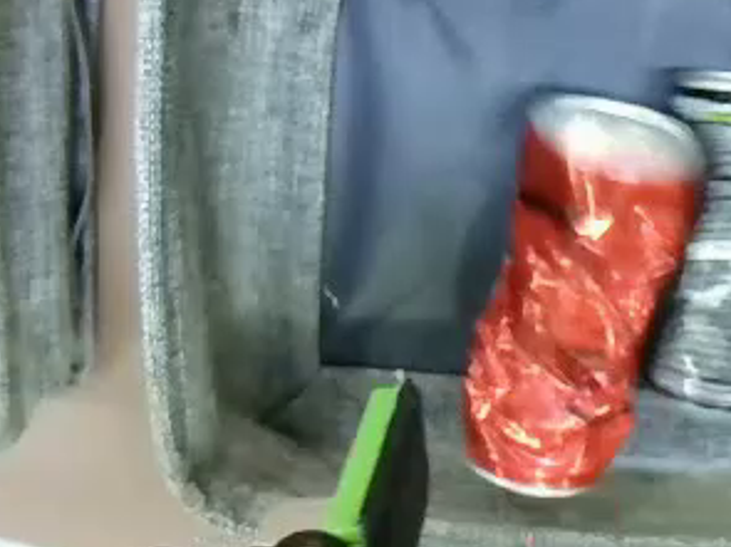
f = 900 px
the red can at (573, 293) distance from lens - 25.4cm
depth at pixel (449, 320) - 33.1cm
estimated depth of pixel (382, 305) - 33.3cm
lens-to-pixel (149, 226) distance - 25.4cm
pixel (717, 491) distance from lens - 31.5cm
